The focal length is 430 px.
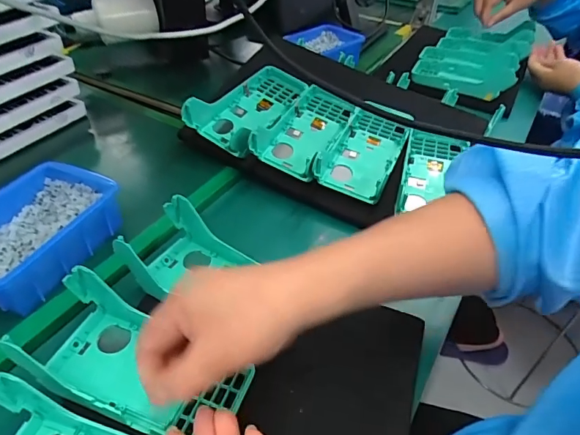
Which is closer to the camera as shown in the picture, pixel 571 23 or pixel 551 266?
pixel 551 266

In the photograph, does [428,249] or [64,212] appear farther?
[64,212]

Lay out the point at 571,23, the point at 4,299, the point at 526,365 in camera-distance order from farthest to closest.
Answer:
the point at 526,365
the point at 571,23
the point at 4,299

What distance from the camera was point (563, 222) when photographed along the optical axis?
0.878ft

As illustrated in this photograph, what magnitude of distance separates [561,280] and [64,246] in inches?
15.32

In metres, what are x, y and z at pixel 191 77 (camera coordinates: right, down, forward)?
(-0.184, -0.261, 0.797)

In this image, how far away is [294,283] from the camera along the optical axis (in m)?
0.258

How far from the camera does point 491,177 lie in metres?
0.307

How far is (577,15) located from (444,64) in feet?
1.062

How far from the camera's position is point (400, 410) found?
33.7cm

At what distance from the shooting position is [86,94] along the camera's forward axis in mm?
692

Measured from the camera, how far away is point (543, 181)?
0.907 ft

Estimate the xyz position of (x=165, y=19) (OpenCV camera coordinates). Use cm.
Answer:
(-21.4, -33.9, 73.0)

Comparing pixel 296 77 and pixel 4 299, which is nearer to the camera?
pixel 4 299

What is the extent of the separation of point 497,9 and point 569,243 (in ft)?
2.354

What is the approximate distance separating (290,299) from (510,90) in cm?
64.7

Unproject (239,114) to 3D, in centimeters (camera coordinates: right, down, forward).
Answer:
(-6.7, -13.6, 56.4)

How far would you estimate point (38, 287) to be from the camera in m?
0.366

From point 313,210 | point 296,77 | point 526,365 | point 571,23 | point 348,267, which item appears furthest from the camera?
point 526,365

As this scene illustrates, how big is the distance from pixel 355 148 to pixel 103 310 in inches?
13.49

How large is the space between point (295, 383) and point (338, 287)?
12.7cm

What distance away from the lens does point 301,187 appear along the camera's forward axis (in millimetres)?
504

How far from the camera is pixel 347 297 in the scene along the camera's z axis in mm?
263
